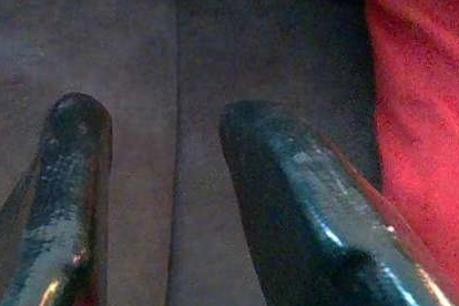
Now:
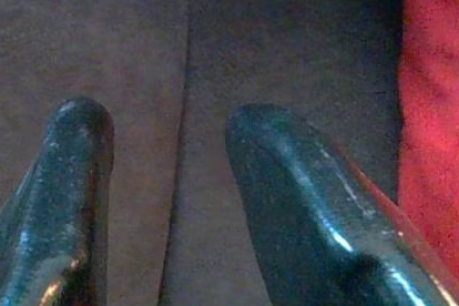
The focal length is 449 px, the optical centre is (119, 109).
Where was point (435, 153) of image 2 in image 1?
[411, 192]
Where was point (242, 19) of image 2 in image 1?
[227, 72]
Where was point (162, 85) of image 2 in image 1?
[155, 139]
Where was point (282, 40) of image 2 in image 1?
[265, 91]
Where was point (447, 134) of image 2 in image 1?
[420, 174]
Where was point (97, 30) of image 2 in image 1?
[93, 90]
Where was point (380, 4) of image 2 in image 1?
[355, 53]
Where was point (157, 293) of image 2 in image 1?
out of view
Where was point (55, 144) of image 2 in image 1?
on the gripper
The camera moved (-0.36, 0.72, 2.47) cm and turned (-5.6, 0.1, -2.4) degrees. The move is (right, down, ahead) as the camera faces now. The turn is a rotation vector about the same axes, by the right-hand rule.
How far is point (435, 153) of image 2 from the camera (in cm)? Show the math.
Same point in image 1: (411, 192)
Lens distortion: small
Corrected for the turn = (411, 192) rotated by (5.6, -0.1, 2.4) degrees = (403, 159)
Shift in x = 403 - 435 = -32 px
Pixels from centre = 403 - 119 = 284 px
Depth = (focal length × move right - pixels from centre × move ahead) / shift = (449 × (-0.36) - 284 × 2.47) / (-32) = (-161.64 - 701.48) / (-32) = -863.12 / (-32) = 27.0 cm
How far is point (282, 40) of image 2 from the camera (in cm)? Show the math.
Same point in image 1: (265, 91)
Lens distortion: small
Corrected for the turn = (265, 91) rotated by (5.6, -0.1, 2.4) degrees = (267, 53)
Shift in x = 267 - 282 = -15 px
Pixels from centre = 267 - 119 = 148 px
Depth = (focal length × move right - pixels from centre × move ahead) / shift = (449 × (-0.36) - 148 × 2.47) / (-15) = (-161.64 - 365.56) / (-15) = -527.2 / (-15) = 35.1 cm
